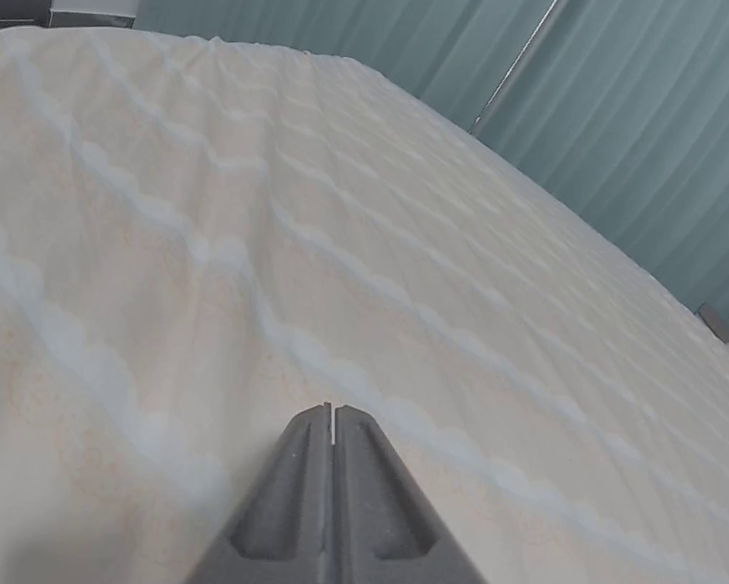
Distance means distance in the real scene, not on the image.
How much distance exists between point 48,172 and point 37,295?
0.077 m

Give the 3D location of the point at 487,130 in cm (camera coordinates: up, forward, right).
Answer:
(54.9, 119.4, 44.1)

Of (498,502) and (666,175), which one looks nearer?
(498,502)

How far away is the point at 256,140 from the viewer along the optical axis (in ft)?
0.834

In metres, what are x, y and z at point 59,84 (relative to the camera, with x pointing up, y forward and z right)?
(0.127, 0.167, -0.197)

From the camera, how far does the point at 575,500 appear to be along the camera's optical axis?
0.577 ft

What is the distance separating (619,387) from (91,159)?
0.431m

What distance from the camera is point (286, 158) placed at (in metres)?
0.273

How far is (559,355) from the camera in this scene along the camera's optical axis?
28.1 cm

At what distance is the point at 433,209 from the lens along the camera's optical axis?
0.360m

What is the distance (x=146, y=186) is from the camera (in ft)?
0.559

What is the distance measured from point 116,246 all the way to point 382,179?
0.852ft

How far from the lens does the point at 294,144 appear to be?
0.299 metres

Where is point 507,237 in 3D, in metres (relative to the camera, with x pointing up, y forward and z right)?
(0.059, 0.420, 0.168)

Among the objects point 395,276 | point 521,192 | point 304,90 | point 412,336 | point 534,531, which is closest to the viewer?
point 534,531

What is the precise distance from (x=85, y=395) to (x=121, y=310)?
3.6 centimetres

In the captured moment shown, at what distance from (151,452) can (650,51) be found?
4.981 feet

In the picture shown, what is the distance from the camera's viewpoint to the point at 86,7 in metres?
1.110

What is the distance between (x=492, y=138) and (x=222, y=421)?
1.326m

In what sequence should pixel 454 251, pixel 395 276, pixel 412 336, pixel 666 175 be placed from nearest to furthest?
pixel 412 336
pixel 395 276
pixel 454 251
pixel 666 175

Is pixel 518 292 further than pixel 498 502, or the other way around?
pixel 518 292

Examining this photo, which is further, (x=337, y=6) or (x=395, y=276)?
(x=337, y=6)

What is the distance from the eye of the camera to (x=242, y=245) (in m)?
0.172
